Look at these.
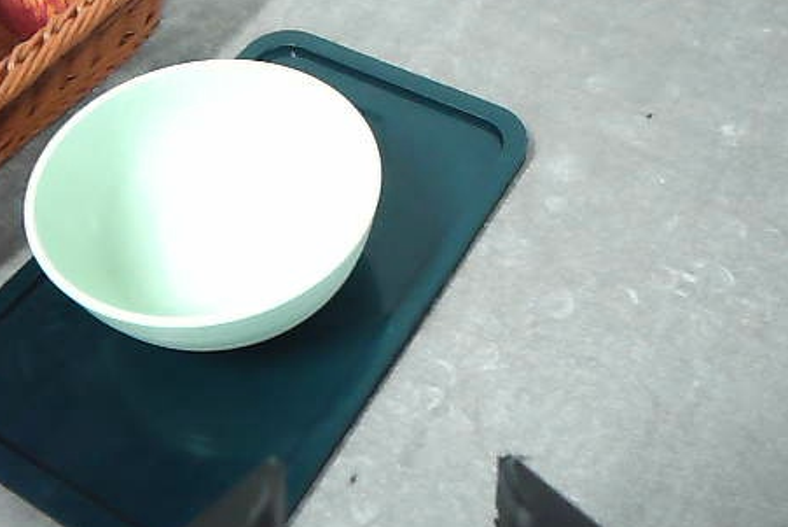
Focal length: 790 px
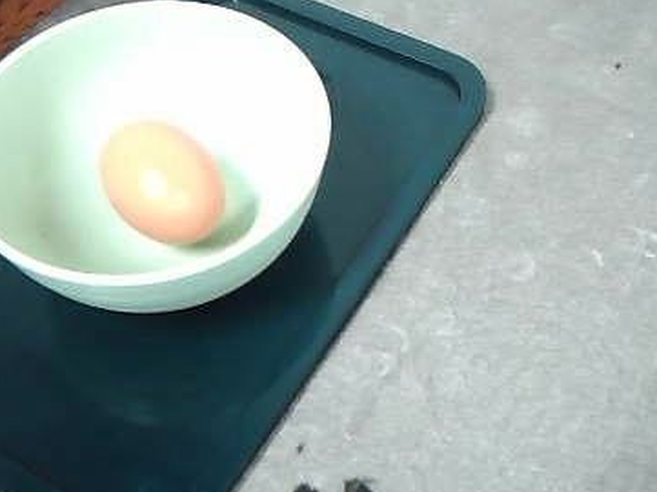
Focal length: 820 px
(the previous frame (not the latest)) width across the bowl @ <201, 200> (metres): 0.127
